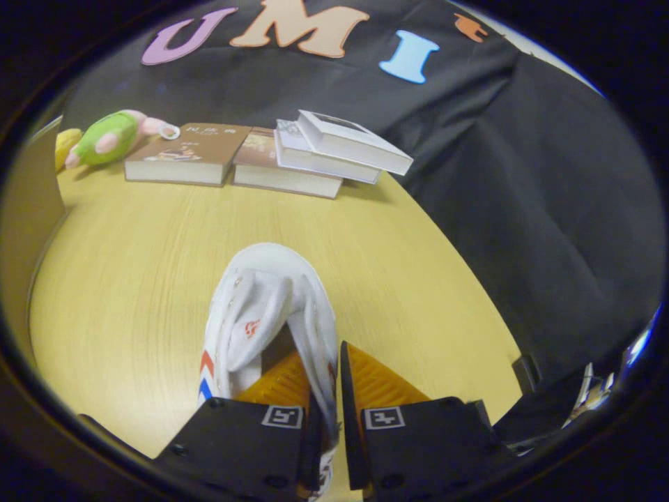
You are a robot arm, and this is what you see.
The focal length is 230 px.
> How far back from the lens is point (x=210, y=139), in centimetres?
32.9 centimetres
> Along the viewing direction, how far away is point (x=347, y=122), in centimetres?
49.0 centimetres
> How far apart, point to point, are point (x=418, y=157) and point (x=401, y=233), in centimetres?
62.6 centimetres
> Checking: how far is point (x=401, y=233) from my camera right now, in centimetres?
36.5 centimetres
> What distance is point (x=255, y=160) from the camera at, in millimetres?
306 millimetres
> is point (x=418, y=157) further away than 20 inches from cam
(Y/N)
Y
